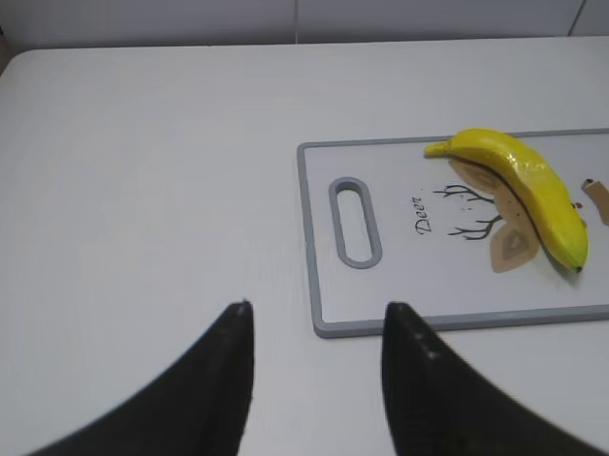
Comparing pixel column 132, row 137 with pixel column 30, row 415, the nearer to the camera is pixel column 30, row 415.
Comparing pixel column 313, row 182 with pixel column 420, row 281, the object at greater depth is pixel column 313, row 182.
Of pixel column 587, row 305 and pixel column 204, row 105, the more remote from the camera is pixel column 204, row 105.
